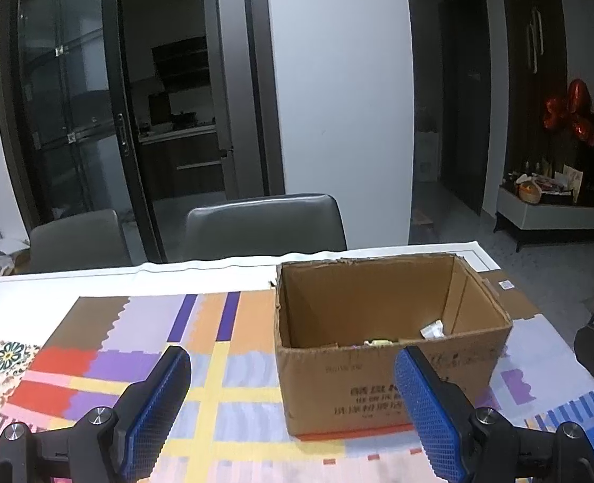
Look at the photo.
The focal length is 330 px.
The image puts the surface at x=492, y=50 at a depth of 2.0 m.
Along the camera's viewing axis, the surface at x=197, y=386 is 0.4 m out.
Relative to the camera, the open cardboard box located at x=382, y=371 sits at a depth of 0.3 m.
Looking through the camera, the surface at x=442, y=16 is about 2.6 m away.
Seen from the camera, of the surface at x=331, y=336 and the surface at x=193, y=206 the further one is the surface at x=193, y=206.
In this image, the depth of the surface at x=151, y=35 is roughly 2.8 m.
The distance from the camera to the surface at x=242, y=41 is 1.3 m.
